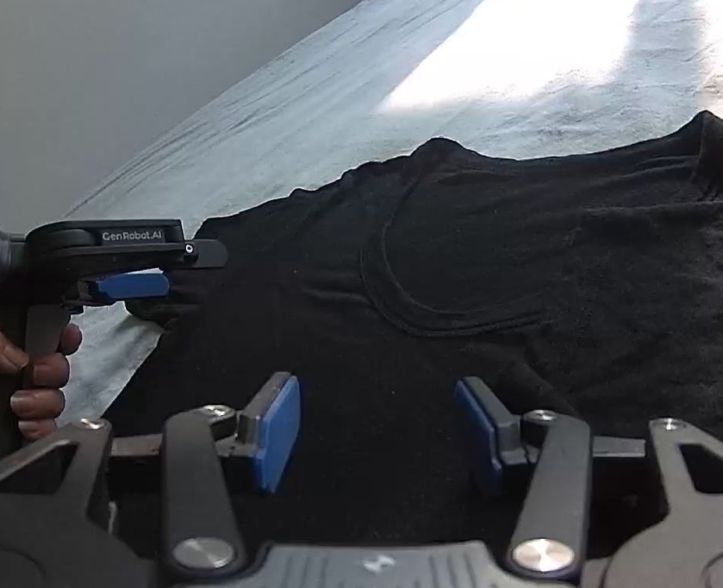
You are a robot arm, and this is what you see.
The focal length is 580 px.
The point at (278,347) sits 29.5 centimetres from the camera.
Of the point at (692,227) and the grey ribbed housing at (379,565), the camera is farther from the point at (692,227).
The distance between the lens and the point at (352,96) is 65.2 centimetres.
